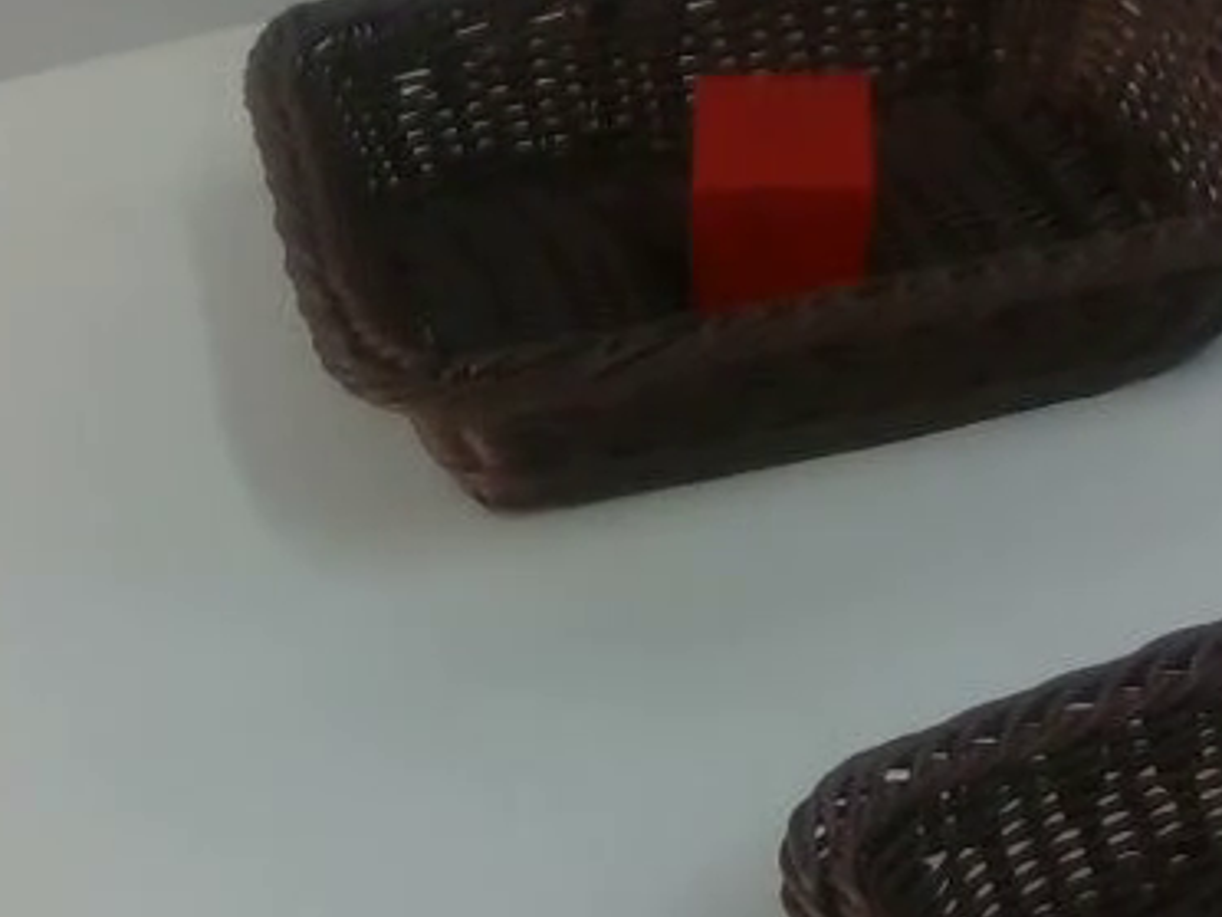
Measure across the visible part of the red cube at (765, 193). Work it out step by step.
Physical span ≈ 4.9 cm
Opposite edges: (691, 193), (875, 193)
Span in pixels = 875 − 691 = 184 px
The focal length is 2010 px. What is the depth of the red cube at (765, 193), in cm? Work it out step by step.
Distance = focal length × physical span / span in pixels = 2010 × 4.9 / 184 = 53.5 cm
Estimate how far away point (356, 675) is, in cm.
53.2
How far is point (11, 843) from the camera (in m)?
0.503
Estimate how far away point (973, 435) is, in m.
0.577
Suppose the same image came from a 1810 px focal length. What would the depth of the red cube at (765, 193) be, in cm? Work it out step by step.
Distance = focal length × physical span / span in pixels = 1810 × 4.9 / 184 = 48.2 cm
